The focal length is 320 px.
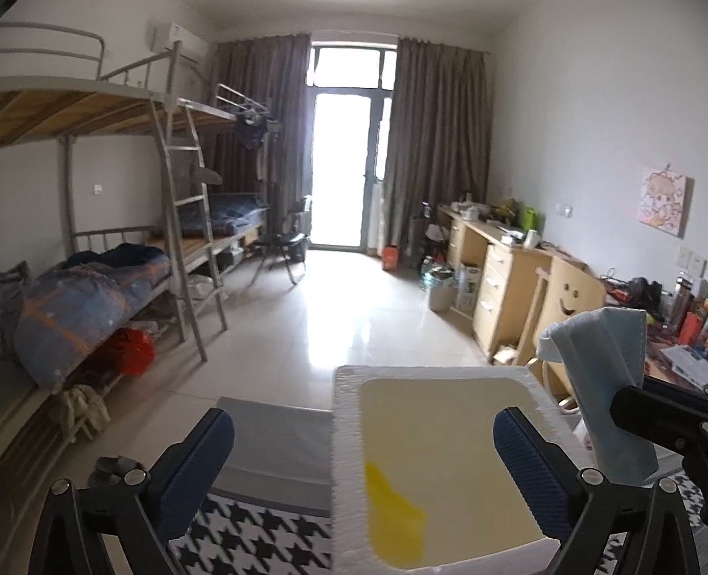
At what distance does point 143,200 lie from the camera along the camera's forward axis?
8.114 ft

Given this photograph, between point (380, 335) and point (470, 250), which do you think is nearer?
point (380, 335)

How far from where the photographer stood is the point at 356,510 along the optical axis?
0.13 metres

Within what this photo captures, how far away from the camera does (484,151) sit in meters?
3.21

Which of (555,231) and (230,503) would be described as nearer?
(230,503)

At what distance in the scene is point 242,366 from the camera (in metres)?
1.65

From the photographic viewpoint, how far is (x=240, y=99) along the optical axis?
7.757ft

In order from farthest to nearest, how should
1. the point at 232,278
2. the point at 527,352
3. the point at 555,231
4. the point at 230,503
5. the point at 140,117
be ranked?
1. the point at 232,278
2. the point at 555,231
3. the point at 140,117
4. the point at 527,352
5. the point at 230,503

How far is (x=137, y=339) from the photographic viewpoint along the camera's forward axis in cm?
135.9

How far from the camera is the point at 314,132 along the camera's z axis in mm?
3389

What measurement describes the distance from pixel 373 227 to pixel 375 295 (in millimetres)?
1323

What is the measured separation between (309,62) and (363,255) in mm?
2490

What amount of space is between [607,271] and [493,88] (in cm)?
277.7

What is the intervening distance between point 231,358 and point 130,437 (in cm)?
77.5

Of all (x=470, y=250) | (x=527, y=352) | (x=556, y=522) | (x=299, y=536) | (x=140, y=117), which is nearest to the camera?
(x=556, y=522)

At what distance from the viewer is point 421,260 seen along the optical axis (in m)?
3.17

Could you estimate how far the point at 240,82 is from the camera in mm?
2999

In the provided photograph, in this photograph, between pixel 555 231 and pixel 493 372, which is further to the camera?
pixel 555 231

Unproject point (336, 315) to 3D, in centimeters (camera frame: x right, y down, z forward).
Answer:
(-13.3, 20.4, 233.3)

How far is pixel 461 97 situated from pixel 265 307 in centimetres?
312.7

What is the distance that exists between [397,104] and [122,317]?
3.32 metres

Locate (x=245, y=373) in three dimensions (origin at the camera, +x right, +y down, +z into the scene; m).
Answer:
(-0.591, 0.458, 1.591)

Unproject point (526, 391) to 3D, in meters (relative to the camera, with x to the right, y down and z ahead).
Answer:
(0.142, 0.083, 0.221)
